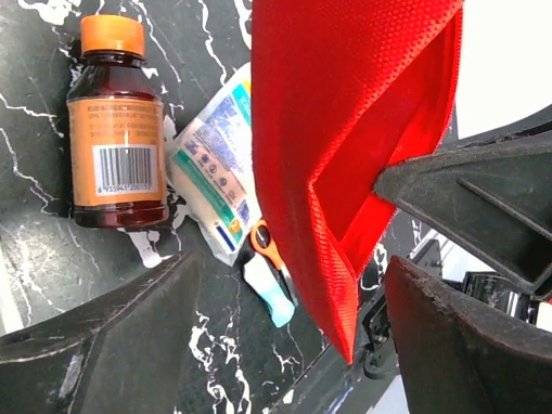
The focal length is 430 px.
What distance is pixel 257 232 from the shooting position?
1.050 feet

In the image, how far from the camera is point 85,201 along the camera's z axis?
0.198 meters

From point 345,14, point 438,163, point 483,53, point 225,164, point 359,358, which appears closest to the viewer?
point 345,14

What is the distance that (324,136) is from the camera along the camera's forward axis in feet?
0.354

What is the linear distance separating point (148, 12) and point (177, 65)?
0.108ft

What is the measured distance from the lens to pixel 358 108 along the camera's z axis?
99 millimetres

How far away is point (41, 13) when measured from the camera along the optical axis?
0.205 m

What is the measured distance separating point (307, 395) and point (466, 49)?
535 millimetres

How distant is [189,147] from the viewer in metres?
0.271

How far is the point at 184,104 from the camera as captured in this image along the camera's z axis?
269 millimetres

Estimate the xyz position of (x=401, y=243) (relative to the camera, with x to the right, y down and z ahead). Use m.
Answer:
(0.153, 0.044, 0.511)

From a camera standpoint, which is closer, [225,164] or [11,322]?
[11,322]

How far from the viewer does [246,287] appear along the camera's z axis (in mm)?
319

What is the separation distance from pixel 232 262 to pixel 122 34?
0.165 meters

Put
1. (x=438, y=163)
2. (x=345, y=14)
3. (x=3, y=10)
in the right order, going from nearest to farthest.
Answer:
1. (x=345, y=14)
2. (x=438, y=163)
3. (x=3, y=10)

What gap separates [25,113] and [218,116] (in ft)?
0.377

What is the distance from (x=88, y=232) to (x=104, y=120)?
0.067 meters

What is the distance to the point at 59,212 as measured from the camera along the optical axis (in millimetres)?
218

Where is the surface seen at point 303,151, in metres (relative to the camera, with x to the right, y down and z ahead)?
(0.007, -0.015, 0.116)

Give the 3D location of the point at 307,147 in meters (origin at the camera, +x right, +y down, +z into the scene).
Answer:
(0.009, -0.016, 0.114)

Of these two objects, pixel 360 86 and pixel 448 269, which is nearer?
pixel 360 86

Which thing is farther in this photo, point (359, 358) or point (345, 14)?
point (359, 358)

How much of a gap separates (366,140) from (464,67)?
551 mm
